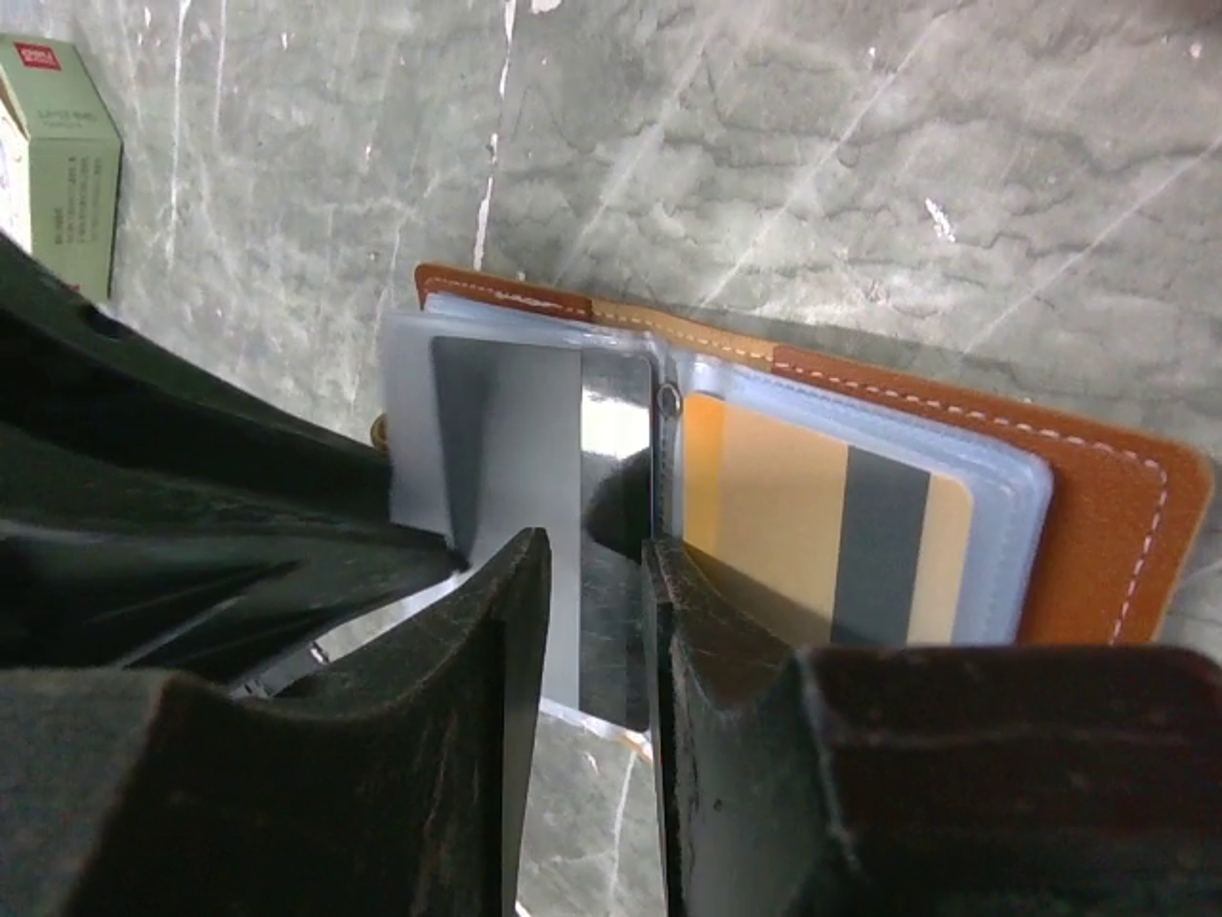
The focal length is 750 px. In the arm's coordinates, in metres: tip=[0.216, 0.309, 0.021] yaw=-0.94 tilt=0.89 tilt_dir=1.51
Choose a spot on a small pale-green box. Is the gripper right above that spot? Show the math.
Small pale-green box: at (62, 148)
Spot straight below the gripper: (615, 535)
Error right in the picture ~ -0.292 m
Error up in the picture ~ 0.076 m
Picture right, in the arm's axes = (cos(yaw), sin(yaw)) = (cos(-0.94), sin(-0.94)) = (0.590, -0.808)
Picture up, in the arm's axes = (-sin(yaw), cos(yaw)) = (0.808, 0.590)
Move = error right * picture right + error up * picture up = -0.292 * (0.590, -0.808) + 0.076 * (0.808, 0.590) = (-0.111, 0.281) m
New position = tip + move = (0.216, 0.309) + (-0.111, 0.281) = (0.105, 0.590) m
Length of the move = sqrt((-0.111)**2 + 0.281**2) = 0.302 m
Lined up (within 0.02 m)? 0.302 >= 0.02, so no
